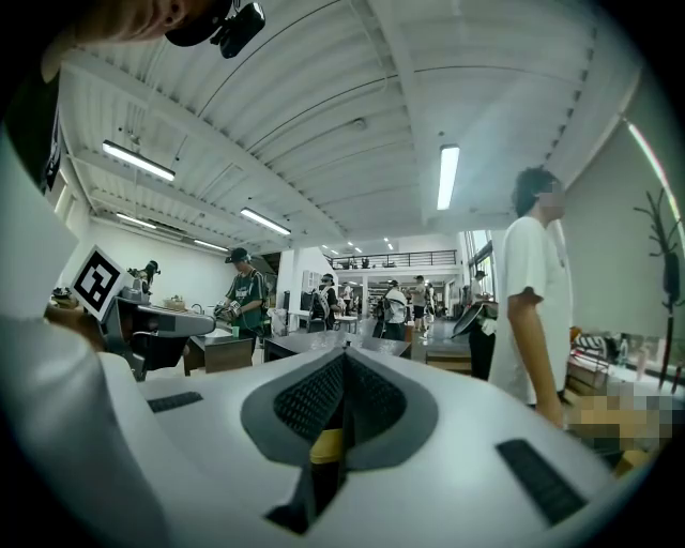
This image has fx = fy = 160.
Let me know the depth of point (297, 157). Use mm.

1703 millimeters

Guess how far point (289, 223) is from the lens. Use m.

3.458 meters

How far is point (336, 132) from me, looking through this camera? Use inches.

53.4 inches

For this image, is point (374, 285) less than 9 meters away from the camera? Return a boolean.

true

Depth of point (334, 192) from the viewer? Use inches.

94.2 inches

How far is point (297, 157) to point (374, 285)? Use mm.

4620 millimeters

